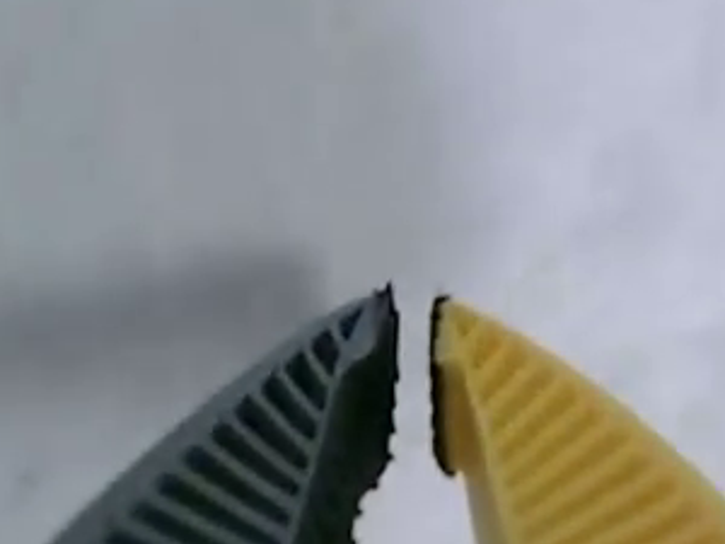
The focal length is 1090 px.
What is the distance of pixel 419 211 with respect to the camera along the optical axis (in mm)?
145

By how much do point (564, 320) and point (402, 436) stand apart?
1.04 inches

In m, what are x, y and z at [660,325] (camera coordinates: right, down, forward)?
(0.041, 0.007, 0.148)

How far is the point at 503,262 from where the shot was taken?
0.478 feet

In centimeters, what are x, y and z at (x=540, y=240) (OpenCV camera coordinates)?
(2.4, -0.4, 14.6)

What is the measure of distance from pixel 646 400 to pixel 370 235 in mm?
44

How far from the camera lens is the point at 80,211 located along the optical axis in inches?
5.52

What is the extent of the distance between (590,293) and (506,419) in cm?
4.0

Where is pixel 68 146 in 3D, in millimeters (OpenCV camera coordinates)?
(-36, -16, 140)

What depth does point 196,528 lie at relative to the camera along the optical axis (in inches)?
3.83

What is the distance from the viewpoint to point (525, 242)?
146 mm

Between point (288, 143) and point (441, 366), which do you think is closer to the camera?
point (441, 366)

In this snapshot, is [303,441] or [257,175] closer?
[303,441]

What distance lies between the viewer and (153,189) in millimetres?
141

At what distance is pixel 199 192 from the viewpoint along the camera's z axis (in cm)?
14.2

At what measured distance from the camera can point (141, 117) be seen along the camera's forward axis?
141 mm

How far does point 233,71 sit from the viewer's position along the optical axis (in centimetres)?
14.3

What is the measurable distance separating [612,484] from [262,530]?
0.106 ft

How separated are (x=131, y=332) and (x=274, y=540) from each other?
51 millimetres

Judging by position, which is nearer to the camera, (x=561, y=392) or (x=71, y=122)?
(x=561, y=392)
